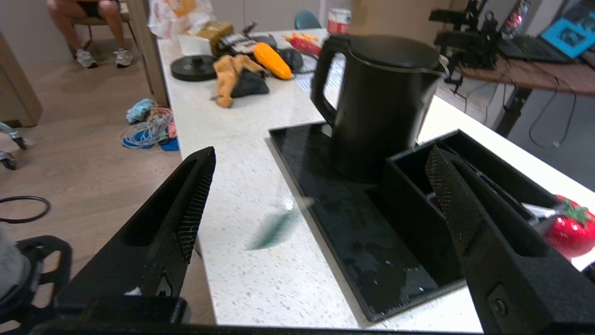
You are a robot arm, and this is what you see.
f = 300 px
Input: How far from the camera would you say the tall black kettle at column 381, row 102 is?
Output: 42.0 cm
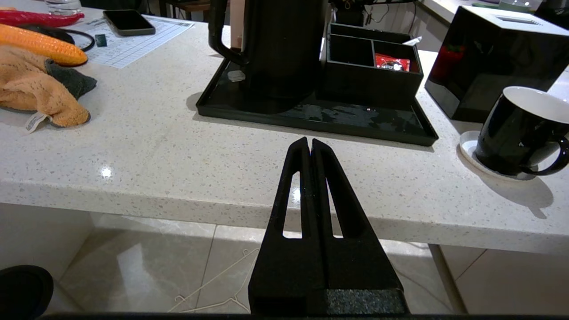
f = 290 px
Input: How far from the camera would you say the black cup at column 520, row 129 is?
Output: 35.1 cm
